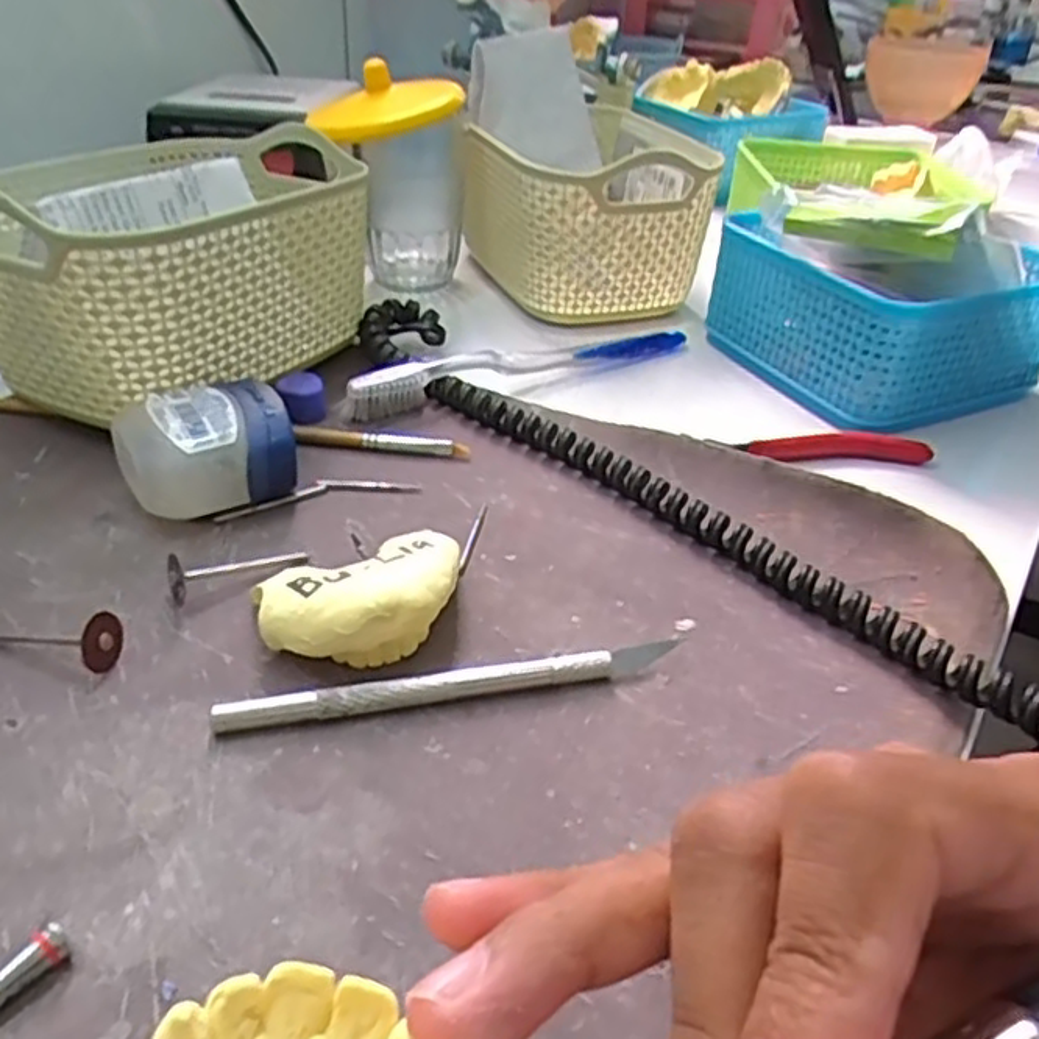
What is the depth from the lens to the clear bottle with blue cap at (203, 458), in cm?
33.6
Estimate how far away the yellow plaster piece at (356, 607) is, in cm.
27.7
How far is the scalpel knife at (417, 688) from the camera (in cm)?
26.3
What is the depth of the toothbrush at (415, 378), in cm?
43.2
